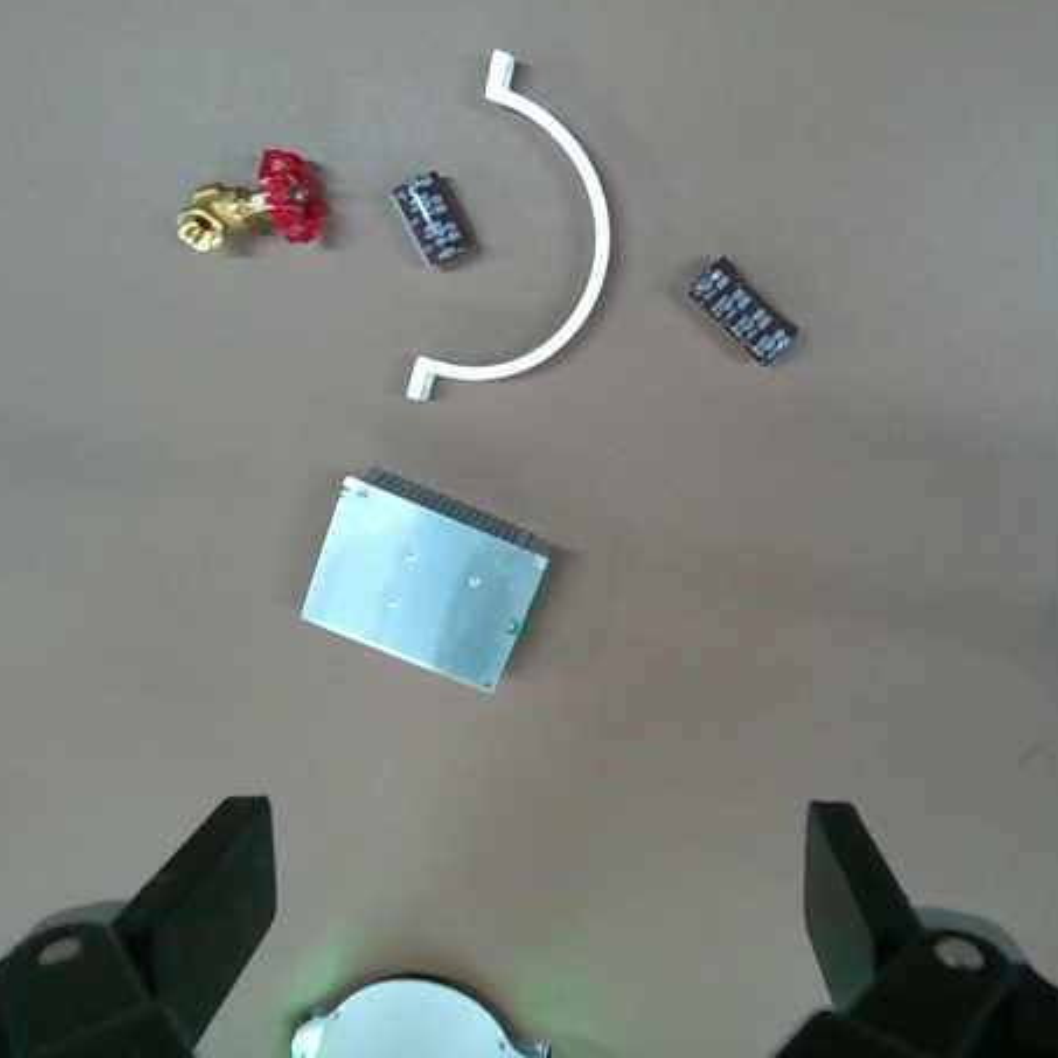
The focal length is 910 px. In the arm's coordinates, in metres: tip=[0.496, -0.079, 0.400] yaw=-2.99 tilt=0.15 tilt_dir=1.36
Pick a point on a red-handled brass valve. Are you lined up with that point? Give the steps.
Red-handled brass valve: at (290, 206)
Going straight down, the gripper lands at: (614, 457)
Gap right in the picture ≈ -0.174 m
Gap up in the picture ≈ 0.149 m
Picture right, in the arm's axes = (cos(yaw), sin(yaw)) = (cos(-2.99), sin(-2.99)) = (-0.989, -0.151)
Picture up, in the arm's axes = (-sin(yaw), cos(yaw)) = (0.151, -0.989)
Move = gap right · picture right + gap up · picture up = -0.174 · (-0.989, -0.151) + 0.149 · (0.151, -0.989) = (0.195, -0.121) m
Target = tip + move = (0.496, -0.079) + (0.195, -0.121) = (0.691, -0.200) m
Distance to move = √(0.195² + (-0.121)²) = 0.229 m
Lined up (within 0.02 m)? 0.229 ≥ 0.02, so no
